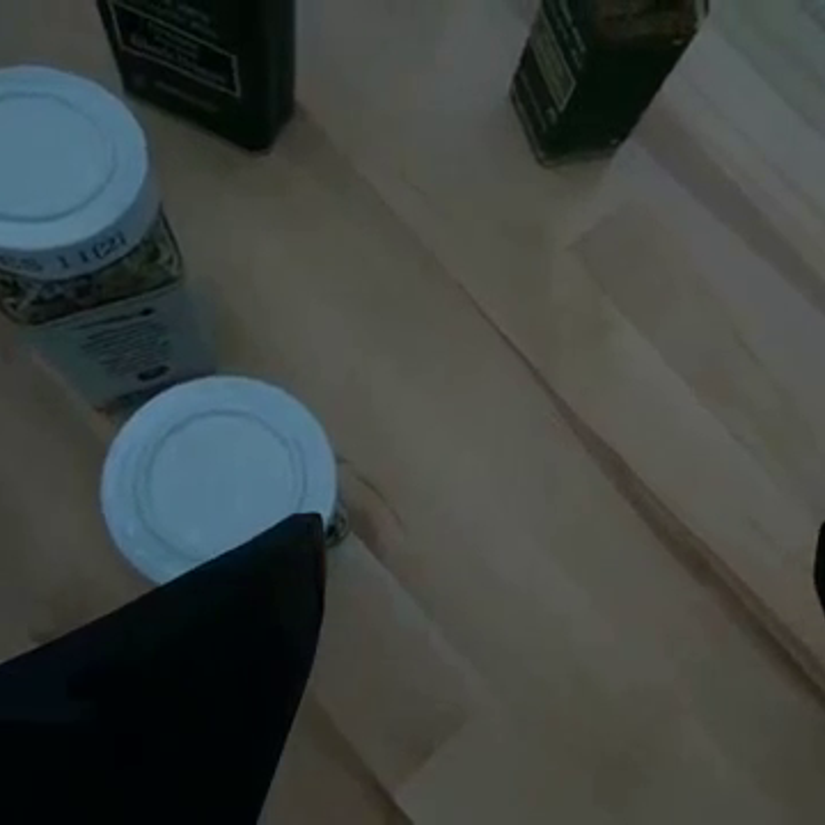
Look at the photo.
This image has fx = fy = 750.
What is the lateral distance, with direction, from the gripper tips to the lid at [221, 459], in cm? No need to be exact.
7 cm left
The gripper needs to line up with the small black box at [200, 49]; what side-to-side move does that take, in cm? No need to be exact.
11 cm left
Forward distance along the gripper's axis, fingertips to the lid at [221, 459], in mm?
41 mm
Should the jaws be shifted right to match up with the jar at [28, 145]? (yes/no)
no
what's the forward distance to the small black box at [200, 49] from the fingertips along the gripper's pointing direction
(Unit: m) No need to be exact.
0.17 m
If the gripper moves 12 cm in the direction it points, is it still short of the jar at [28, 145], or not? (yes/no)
no
